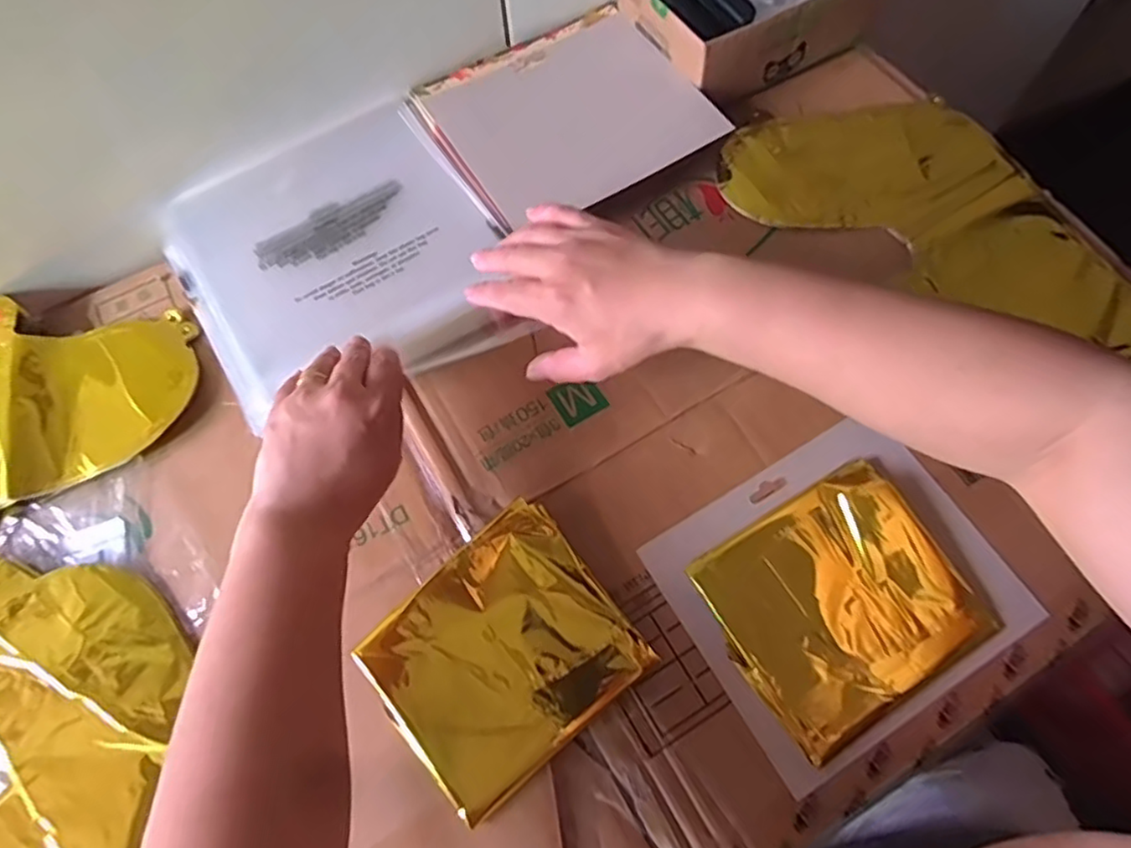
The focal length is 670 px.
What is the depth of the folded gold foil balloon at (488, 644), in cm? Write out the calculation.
Edge pixels: (406, 743), (592, 577)
Physical span ≈ 14.6 cm
Span in pixels = sqrt((592 - 406)^2 + (743 - 577)^2) = 249 px
Distance = focal length * physical span / span in pixels = 670 * 14.6 / 249 = 39.3 cm
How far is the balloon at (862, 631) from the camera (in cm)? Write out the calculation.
Edge pixels: (772, 511), (911, 692)
Physical span ≈ 13.9 cm
Span in pixels = sqrt((911 - 772)^2 + (692 - 511)^2) = 228 px
Distance = focal length * physical span / span in pixels = 670 * 13.9 / 228 = 40.8 cm
